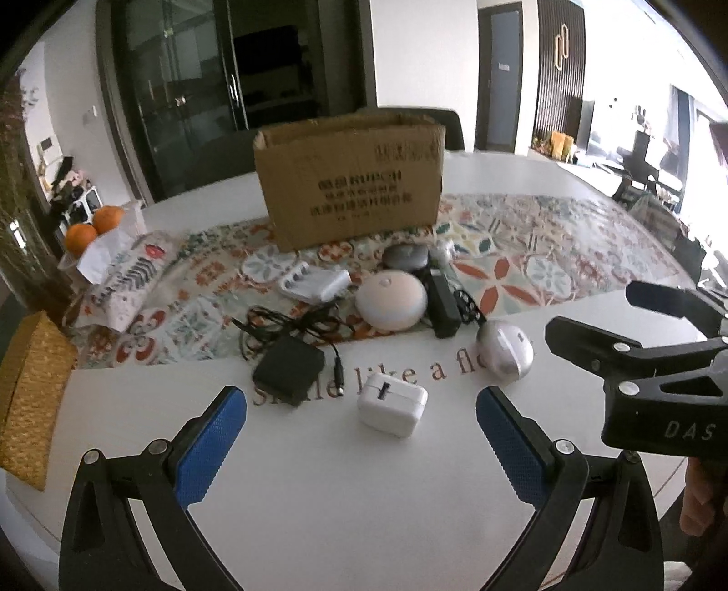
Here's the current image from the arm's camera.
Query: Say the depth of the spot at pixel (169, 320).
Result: about 0.302 meters
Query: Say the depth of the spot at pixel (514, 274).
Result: about 0.316 meters
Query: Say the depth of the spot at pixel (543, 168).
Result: about 0.619 meters
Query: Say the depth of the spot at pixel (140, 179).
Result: about 1.228 meters
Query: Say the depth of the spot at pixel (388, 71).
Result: about 1.053 meters
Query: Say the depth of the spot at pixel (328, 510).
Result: about 0.164 meters
